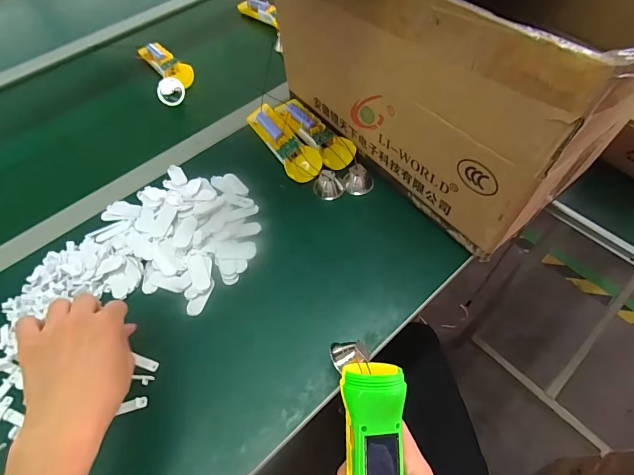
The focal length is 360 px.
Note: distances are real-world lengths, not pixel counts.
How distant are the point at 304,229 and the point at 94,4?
1.121 meters

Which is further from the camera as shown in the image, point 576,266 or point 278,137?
point 576,266

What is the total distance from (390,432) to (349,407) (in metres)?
0.036

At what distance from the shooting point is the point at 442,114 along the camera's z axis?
1.151 ft

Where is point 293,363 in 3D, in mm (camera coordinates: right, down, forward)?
(-25, 138, 395)

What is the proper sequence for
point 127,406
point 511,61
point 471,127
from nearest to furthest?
point 511,61, point 471,127, point 127,406

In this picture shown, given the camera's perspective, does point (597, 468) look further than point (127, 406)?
Yes

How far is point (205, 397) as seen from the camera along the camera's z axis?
377 mm

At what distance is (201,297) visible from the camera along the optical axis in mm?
434

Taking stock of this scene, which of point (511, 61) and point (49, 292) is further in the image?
point (49, 292)

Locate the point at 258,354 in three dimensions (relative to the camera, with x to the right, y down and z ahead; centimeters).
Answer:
(-6.5, 13.0, 40.4)

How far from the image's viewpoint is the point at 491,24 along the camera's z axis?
0.886 ft

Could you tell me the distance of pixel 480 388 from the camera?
1.068 m

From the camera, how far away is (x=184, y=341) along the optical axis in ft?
1.348

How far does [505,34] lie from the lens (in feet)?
0.873

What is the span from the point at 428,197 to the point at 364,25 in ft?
0.677

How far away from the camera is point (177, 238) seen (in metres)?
0.460

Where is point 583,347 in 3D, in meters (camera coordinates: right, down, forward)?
(0.805, 0.332, 1.094)

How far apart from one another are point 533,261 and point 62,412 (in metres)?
1.515

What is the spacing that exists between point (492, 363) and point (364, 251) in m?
0.820

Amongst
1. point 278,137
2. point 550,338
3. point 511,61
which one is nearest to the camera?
point 511,61

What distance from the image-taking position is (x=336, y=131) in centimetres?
54.4

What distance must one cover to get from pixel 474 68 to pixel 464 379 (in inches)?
40.03
